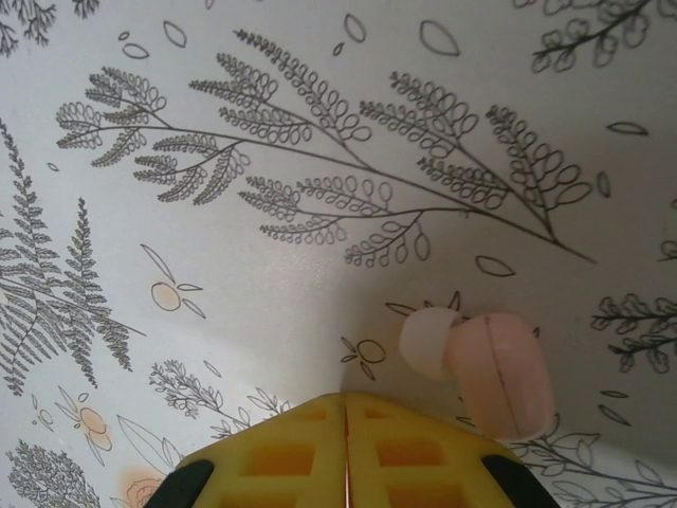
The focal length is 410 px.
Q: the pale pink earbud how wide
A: roughly 1.7 cm
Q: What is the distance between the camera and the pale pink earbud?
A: roughly 7.1 cm
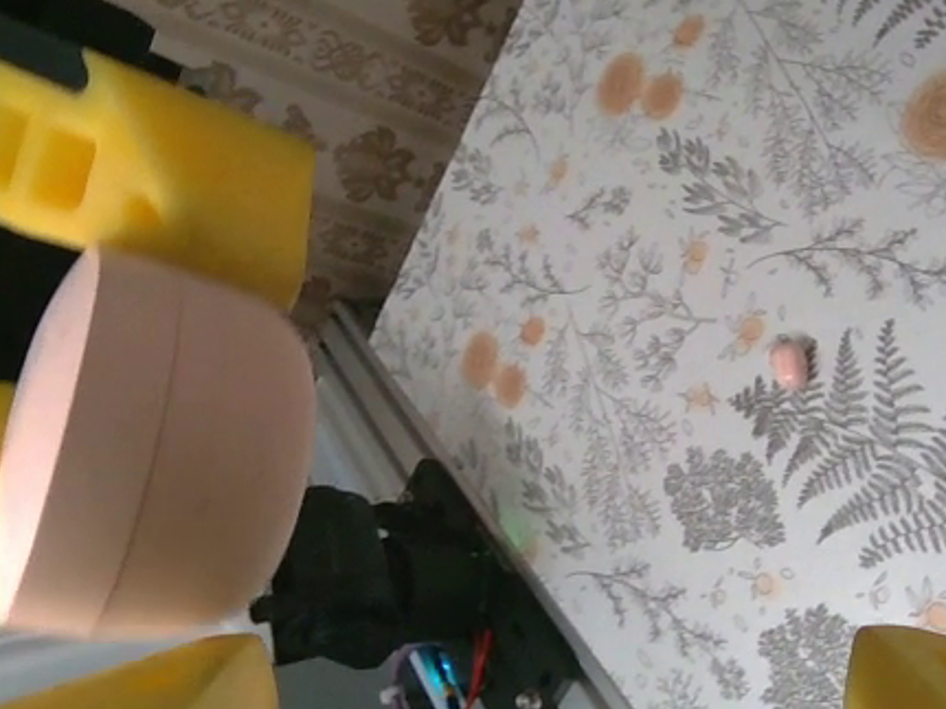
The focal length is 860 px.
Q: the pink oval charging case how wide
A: roughly 3.4 cm
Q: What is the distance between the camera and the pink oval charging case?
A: roughly 8.4 cm
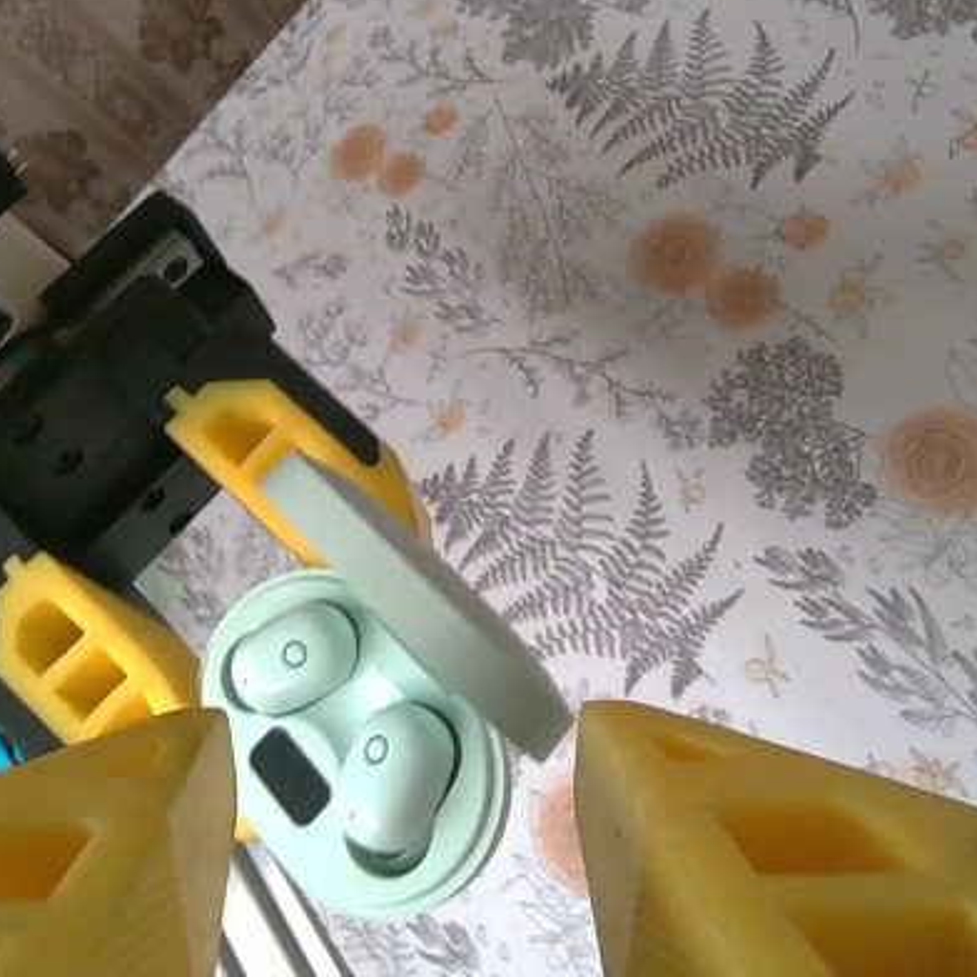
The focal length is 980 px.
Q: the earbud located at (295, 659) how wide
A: roughly 1.5 cm
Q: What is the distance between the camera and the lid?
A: roughly 12.6 cm
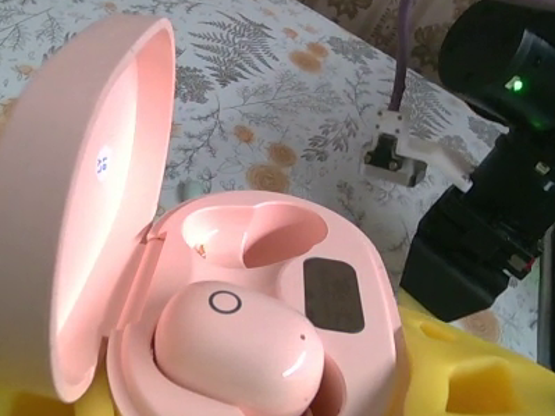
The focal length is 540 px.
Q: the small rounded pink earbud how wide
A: roughly 1.4 cm
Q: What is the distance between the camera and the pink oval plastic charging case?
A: roughly 7.1 cm
